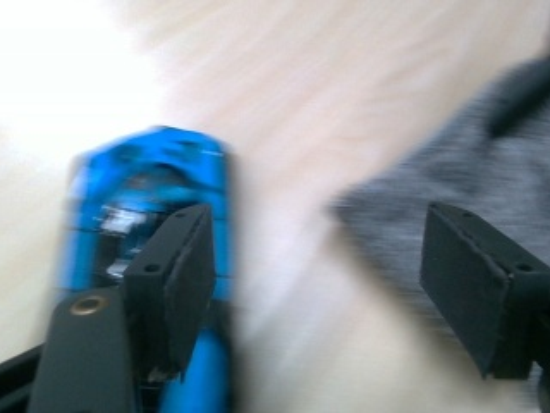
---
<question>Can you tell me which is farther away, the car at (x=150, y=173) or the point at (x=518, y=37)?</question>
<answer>the point at (x=518, y=37)</answer>
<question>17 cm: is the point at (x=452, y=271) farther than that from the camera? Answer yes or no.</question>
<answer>no</answer>
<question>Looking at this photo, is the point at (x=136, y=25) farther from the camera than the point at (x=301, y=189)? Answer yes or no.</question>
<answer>yes</answer>
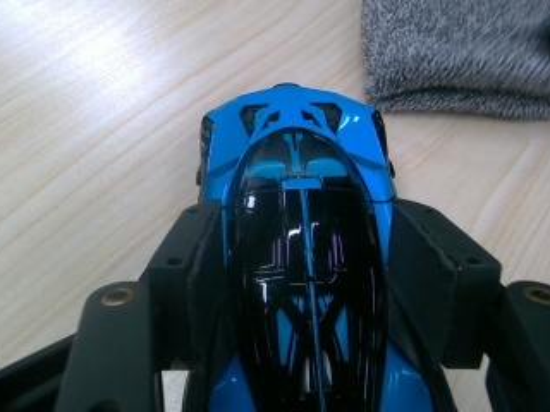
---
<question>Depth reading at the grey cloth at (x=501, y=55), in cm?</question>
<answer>15.4 cm</answer>
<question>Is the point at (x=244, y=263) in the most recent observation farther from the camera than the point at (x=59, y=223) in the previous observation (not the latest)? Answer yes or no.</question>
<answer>no</answer>
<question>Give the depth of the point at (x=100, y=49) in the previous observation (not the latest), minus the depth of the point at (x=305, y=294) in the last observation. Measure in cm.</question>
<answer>15.9 cm</answer>
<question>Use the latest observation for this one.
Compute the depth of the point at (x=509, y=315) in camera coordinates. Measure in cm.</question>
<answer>6.2 cm</answer>
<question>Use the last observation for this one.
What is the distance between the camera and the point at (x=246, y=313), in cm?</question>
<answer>8.3 cm</answer>
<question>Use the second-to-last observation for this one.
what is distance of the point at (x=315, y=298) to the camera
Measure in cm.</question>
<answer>15.9 cm</answer>
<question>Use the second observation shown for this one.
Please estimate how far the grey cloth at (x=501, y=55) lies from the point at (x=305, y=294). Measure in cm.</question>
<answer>13.4 cm</answer>
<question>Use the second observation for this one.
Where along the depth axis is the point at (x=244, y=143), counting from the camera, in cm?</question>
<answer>13.3 cm</answer>
